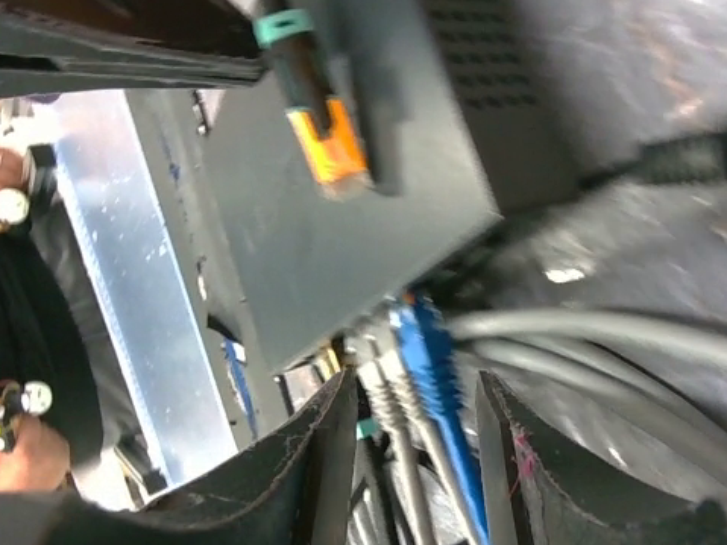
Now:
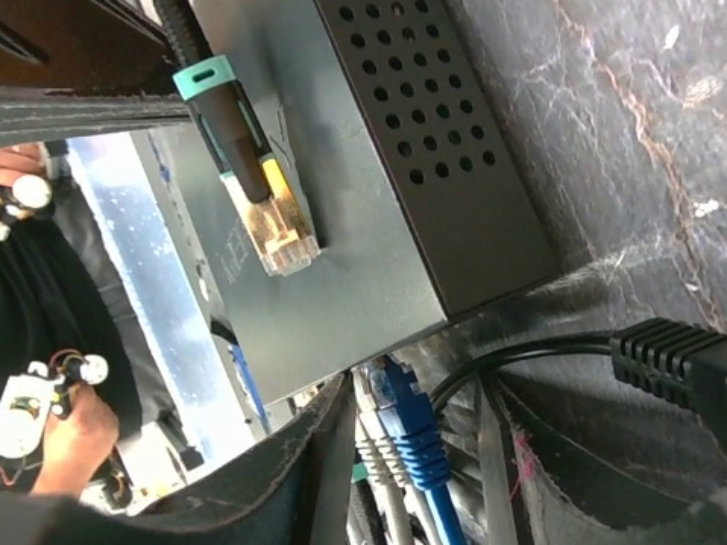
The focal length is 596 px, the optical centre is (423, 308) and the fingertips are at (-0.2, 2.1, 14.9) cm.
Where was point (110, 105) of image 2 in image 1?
[188, 59]
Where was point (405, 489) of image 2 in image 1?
[421, 422]
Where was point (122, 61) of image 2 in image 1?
[199, 24]
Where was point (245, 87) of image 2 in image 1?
[318, 38]
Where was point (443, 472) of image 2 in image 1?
[457, 403]
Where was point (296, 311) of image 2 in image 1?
[328, 256]
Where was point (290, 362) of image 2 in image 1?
[312, 311]
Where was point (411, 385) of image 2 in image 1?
[434, 323]
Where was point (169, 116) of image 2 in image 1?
[233, 78]
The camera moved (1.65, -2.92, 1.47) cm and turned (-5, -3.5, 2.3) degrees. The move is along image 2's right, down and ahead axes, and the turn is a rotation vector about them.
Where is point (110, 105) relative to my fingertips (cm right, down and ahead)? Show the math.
In image 1: (188, 59)
Lens distortion: small
With the camera's turn undone = (188, 59) rotated by (5, 3.5, -2.3) degrees = (210, 11)
Parallax in x = 210 − 110 = 100 px
Pixels from centre = 210 − 423 = -213 px
Depth = (focal length × move right − pixels from centre × move ahead) ÷ parallax = (596 × 1.65 − (-213) × 1.47) ÷ 100 = (983.4 − (-313.11)) ÷ 100 = 1296.51 ÷ 100 = 13.0 cm
Right of the camera = (x − centre x) × depth ÷ focal length = (110 − 423) × 13.0 ÷ 596 = -6.8 cm
Down from the camera = (y − centre y) × depth ÷ focal length = (105 − 308) × 13.0 ÷ 596 = -4.4 cm
Offset = (right, down, depth) − fingertips = (-6.8, -4.4, 13.0) − (-0.2, 2.1, 14.9) = (-6.6, -6.5, -1.9) cm
Between the fingers? no
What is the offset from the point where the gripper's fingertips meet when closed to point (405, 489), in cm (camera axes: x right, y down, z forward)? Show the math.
In image 1: (421, 422)
Lens distortion: small
With the camera's turn undone = (421, 422) rotated by (5, 3.5, -2.3) degrees = (461, 368)
Parallax in y = 368 − 489 = -121 px
Pixels from centre = 368 − 308 = 60 px
Depth = (focal length × move down − pixels from centre × move ahead) ÷ parallax = (596 × (-2.92) − 60 × 1.47) ÷ (-121) = (-1740.32 − 88.2) ÷ (-121) = -1828.52 ÷ (-121) = 15.1 cm
Right of the camera = (x − centre x) × depth ÷ focal length = (405 − 423) × 15.1 ÷ 596 = -0.5 cm
Down from the camera = (y − centre y) × depth ÷ focal length = (489 − 308) × 15.1 ÷ 596 = 4.6 cm
Offset = (right, down, depth) − fingertips = (-0.5, 4.6, 15.1) − (-0.2, 2.1, 14.9) = (-0.3, 2.5, 0.2) cm
Between the fingers? no
